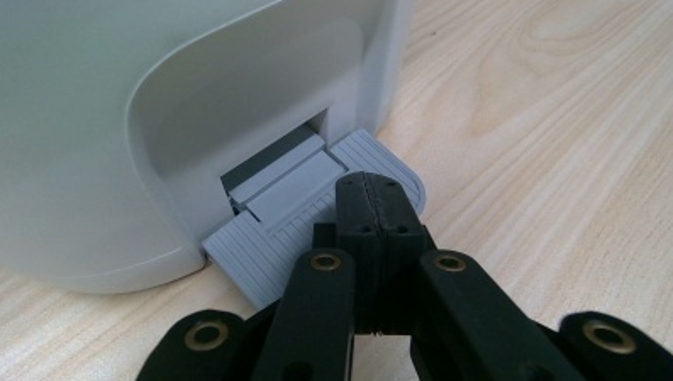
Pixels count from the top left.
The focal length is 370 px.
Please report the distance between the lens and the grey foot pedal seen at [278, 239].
Somewhere near 0.109 meters.
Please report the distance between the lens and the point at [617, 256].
Somewhere near 0.122 meters.
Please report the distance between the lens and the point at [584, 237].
Somewhere near 0.126 meters.
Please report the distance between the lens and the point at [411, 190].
Somewhere near 0.117 meters.
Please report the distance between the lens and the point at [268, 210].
Somewhere near 0.114 meters.
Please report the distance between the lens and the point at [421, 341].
Somewhere near 0.072 meters.
